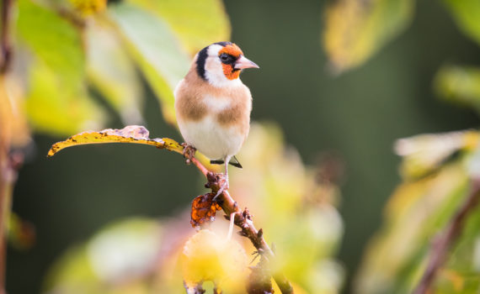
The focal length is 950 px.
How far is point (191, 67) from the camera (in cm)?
67.2
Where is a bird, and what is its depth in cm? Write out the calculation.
Position in the image: (216, 104)
Opposite edges: (216, 196), (217, 42)
Apparent size = √((217 - 216)² + (196 - 42)²) = 154 px
Real size ≈ 10.3 cm
Depth = focal length × real size / apparent size = 950 × 10.3 / 154 = 63.5 cm
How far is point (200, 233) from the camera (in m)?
0.492
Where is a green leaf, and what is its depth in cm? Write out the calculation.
Position in the image: (153, 51)
Opposite edges: (125, 3), (174, 121)
Apparent size = √((174 - 125)² + (121 - 3)²) = 128 px
Real size ≈ 8.9 cm
Depth = focal length × real size / apparent size = 950 × 8.9 / 128 = 66.1 cm
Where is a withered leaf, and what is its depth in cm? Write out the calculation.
Position in the image: (118, 137)
Opposite edges: (52, 145), (177, 142)
Apparent size = √((177 - 52)² + (145 - 142)²) = 125 px
Real size ≈ 6.8 cm
Depth = focal length × real size / apparent size = 950 × 6.8 / 125 = 51.7 cm
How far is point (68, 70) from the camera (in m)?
0.745
